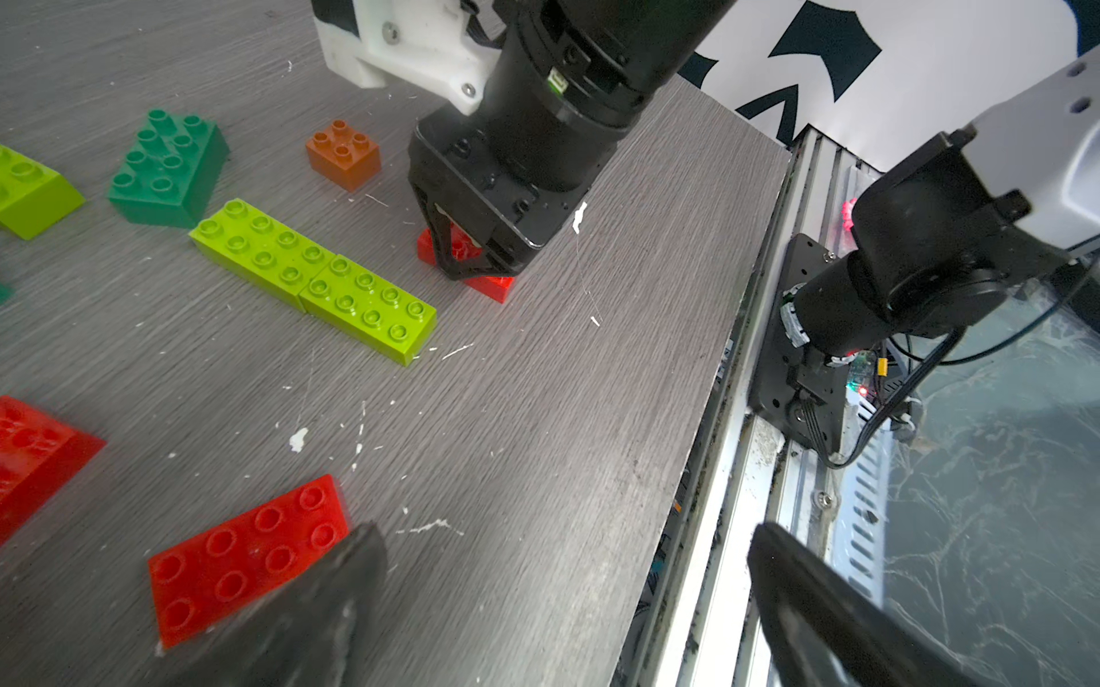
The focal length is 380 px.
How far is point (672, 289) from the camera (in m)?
0.32
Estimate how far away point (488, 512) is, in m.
0.20
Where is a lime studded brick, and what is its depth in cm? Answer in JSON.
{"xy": [242, 239], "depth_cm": 20.6}
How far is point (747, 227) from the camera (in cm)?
38.5
